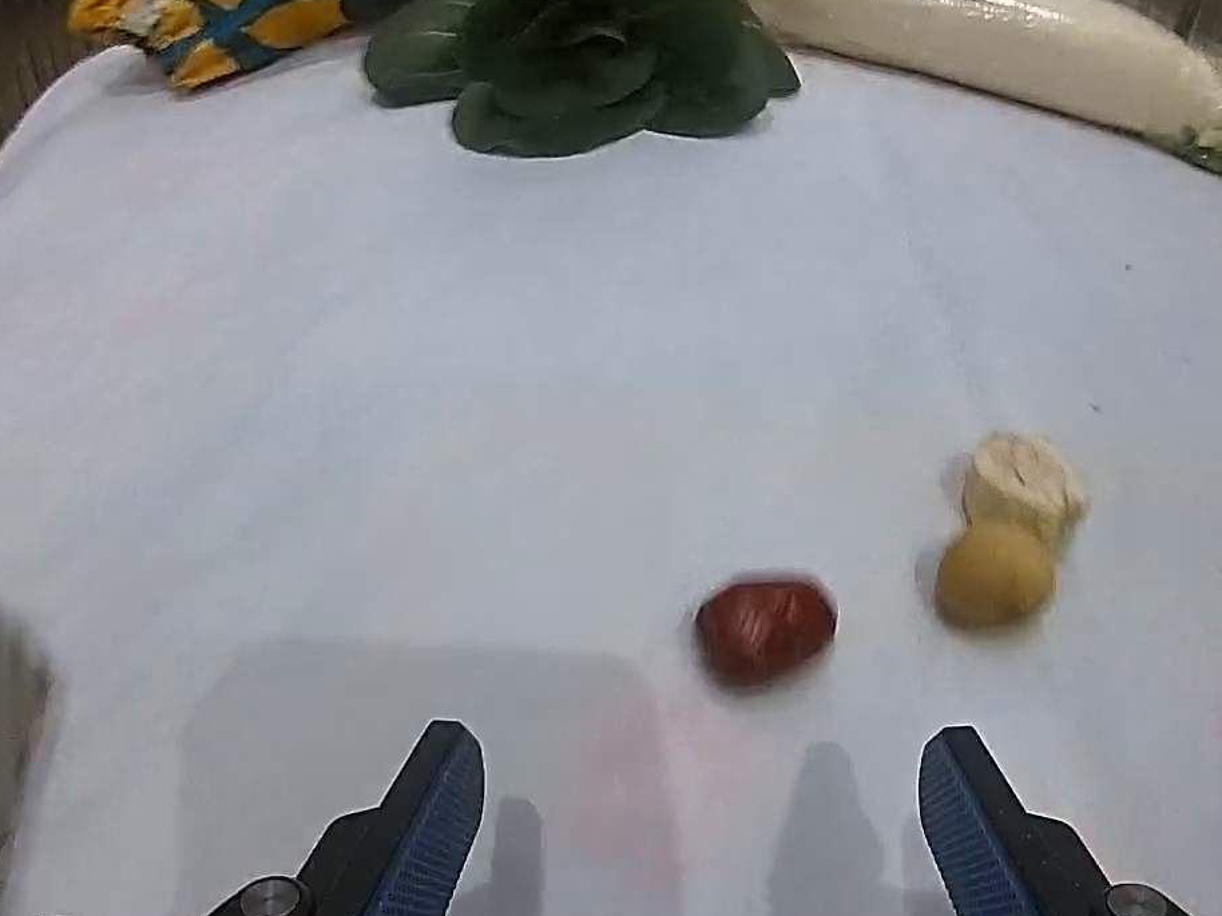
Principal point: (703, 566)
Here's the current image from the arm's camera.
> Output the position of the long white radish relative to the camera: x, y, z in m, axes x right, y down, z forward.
(0.140, -0.246, 0.319)
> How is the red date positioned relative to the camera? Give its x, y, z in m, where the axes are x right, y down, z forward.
(0.013, 0.016, 0.153)
